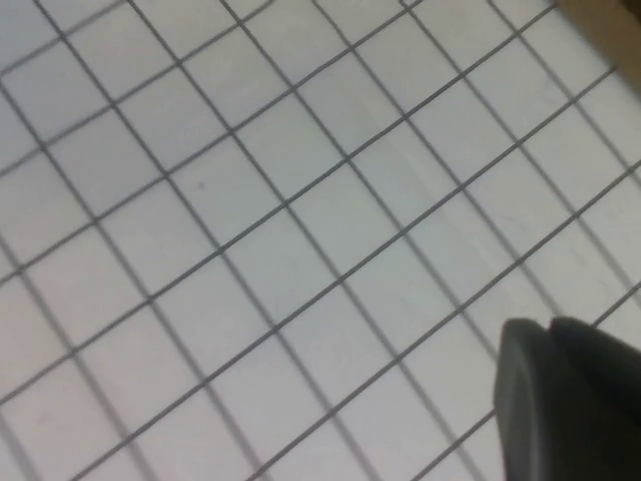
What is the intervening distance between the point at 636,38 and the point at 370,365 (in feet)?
0.714

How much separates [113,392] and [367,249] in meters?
0.142

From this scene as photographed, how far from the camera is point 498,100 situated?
0.337 m

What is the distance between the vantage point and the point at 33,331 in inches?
11.48

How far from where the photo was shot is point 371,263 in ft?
1.025

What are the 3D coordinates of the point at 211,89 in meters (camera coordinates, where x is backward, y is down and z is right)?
(-0.329, -0.086, -0.055)

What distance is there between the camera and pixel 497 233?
0.321m

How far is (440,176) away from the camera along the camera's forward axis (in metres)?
0.326

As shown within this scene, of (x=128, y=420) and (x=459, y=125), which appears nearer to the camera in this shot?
(x=128, y=420)

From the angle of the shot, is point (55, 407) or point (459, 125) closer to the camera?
point (55, 407)

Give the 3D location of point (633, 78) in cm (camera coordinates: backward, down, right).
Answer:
(-33.3, -9.2, 17.5)

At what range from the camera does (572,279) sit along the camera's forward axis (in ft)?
1.049

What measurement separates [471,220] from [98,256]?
7.56 inches

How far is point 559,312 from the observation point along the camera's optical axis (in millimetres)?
315

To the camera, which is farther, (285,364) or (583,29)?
(583,29)

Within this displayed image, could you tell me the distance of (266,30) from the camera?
13.36 inches

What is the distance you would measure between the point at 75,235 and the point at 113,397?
0.082m

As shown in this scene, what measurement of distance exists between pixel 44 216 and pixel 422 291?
0.194 meters

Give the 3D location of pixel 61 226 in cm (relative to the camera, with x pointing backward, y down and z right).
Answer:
(-30.4, -1.0, -12.5)

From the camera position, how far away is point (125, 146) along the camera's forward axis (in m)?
0.319

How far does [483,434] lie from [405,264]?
0.092m
